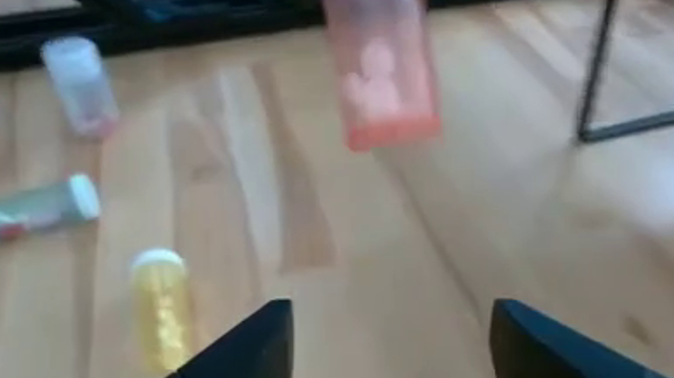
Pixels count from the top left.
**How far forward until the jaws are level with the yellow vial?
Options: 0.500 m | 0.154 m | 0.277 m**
0.154 m

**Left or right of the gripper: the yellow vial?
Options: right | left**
left

